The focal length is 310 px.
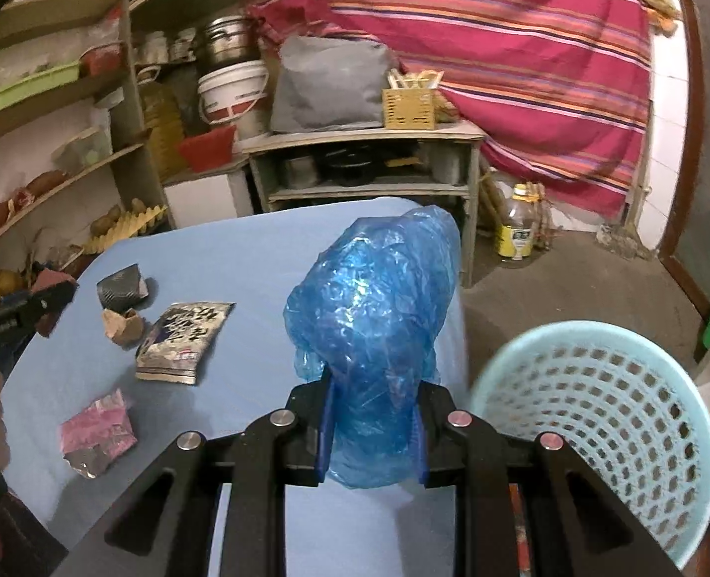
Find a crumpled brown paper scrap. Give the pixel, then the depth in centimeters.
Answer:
(123,325), 28.3 centimeters

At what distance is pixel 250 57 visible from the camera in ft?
2.96

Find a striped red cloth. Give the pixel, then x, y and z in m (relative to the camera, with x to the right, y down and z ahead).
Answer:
[540, 69], at (0.740, -0.887, 0.828)

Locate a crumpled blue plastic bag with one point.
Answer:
[376,332]

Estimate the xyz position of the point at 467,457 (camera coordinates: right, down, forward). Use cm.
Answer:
(2.6, 3.9, 6.0)

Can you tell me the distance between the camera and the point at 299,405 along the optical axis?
0.09 m

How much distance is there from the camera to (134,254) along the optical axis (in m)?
0.51

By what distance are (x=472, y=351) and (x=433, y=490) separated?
76.4 cm

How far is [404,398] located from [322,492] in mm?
129

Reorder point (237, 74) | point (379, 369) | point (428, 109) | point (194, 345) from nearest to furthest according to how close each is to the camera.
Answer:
point (379, 369), point (194, 345), point (428, 109), point (237, 74)

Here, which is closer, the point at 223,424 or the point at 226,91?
the point at 223,424

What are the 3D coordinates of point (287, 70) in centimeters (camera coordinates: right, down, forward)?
(-23.8, -73.9, 83.7)

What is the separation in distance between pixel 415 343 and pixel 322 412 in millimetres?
37

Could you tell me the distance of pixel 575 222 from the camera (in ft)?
4.09

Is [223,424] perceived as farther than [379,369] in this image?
Yes

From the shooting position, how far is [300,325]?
0.11 m

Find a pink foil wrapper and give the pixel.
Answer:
(98,434)

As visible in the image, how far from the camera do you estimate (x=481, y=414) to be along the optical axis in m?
0.17

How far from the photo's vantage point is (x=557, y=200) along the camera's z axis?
1179 millimetres

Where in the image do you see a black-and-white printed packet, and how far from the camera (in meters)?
(183,342), 0.276 meters

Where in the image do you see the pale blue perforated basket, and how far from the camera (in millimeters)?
(610, 417), 224 millimeters

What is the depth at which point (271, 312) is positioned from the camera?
1.048 ft

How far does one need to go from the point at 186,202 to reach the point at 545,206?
1.48 meters
